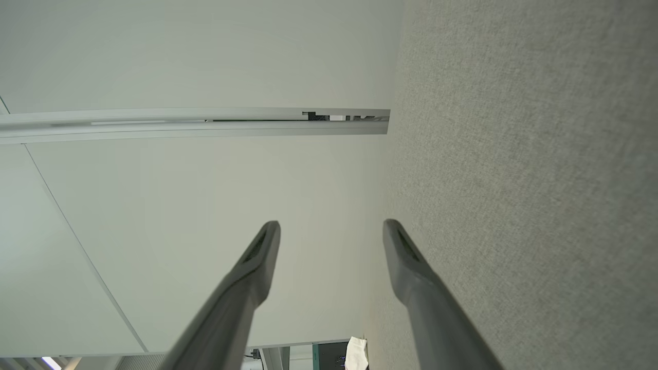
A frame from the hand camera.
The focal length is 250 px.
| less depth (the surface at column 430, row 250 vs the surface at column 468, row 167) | surface at column 468, row 167 |
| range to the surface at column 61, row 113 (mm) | 620 |
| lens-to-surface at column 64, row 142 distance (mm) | 656 |
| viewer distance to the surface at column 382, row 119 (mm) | 700 |
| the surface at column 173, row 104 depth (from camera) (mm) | 635 |
